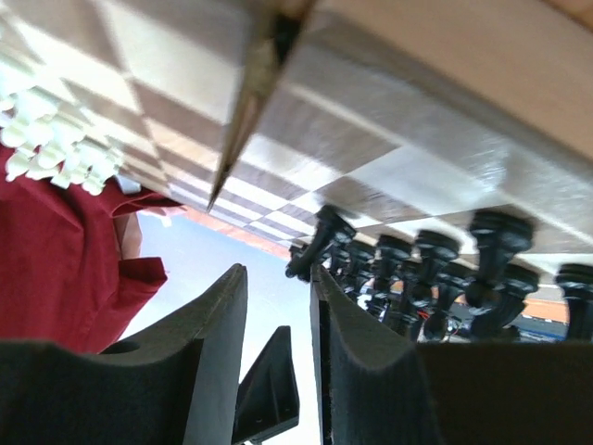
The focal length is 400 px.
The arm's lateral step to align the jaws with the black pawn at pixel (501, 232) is 56 millimeters to the right.
